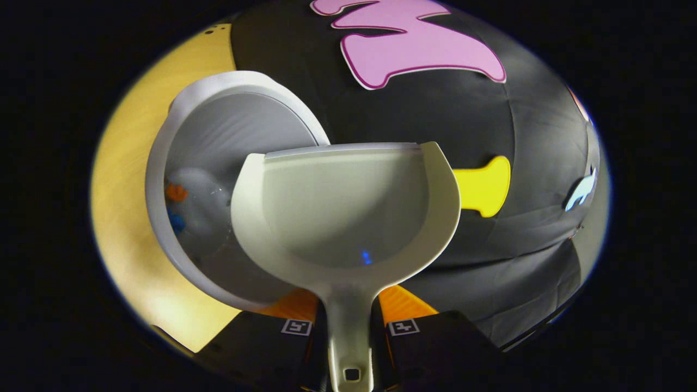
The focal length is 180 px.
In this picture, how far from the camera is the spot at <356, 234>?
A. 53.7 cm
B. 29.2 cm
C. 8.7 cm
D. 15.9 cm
D
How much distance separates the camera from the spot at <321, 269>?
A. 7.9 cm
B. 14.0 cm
B
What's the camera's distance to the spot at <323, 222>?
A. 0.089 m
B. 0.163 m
B
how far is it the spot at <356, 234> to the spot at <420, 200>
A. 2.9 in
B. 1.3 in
A
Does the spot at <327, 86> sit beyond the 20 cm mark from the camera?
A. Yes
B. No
A
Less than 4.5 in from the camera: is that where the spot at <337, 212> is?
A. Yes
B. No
B
